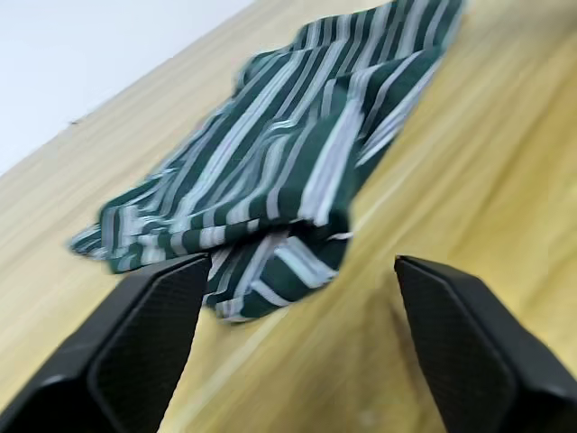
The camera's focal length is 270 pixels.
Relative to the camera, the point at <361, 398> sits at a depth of 3.6 in.
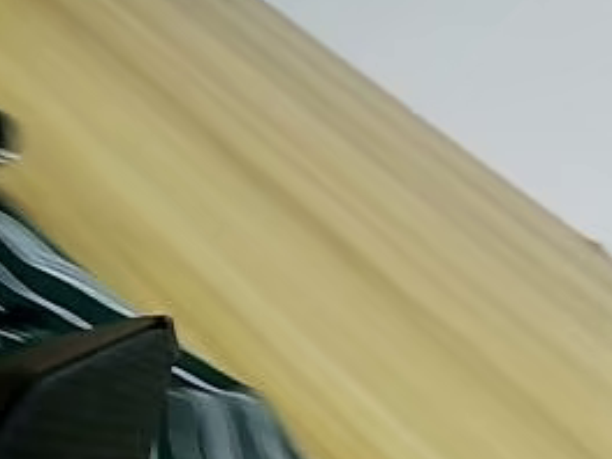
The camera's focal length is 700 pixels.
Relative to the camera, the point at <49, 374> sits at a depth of 2.9 in.
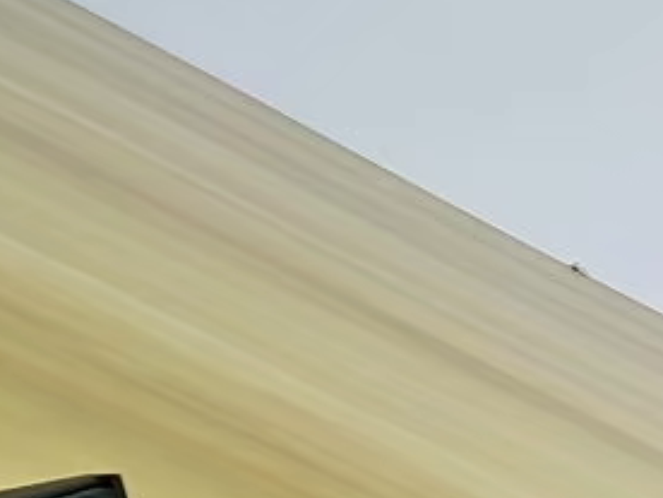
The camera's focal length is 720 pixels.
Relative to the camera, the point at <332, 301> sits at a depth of 13.7 in.
